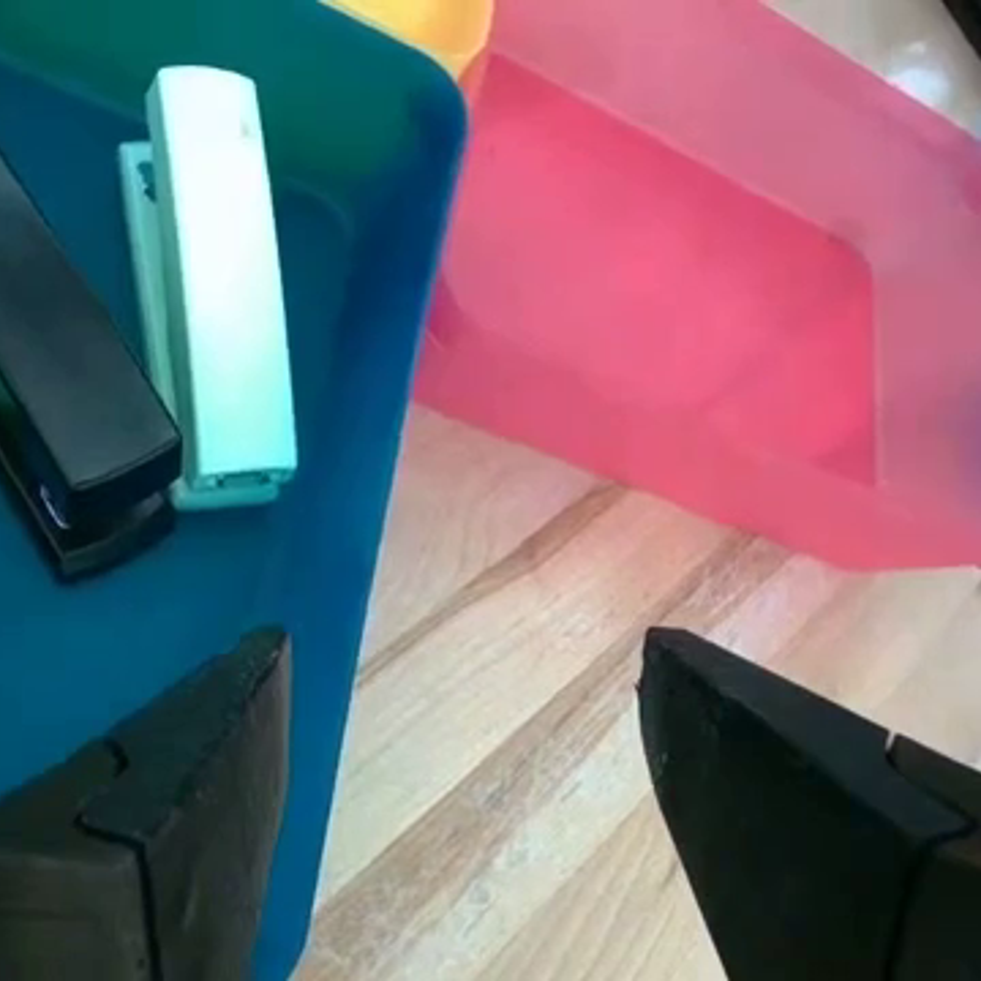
- If an object at the centre and the pale green stapler were listed from left to right, would the pale green stapler be listed after or before the centre object?
- Before
- Does the pale green stapler lie within pixel columns width / 2 to width?
- No
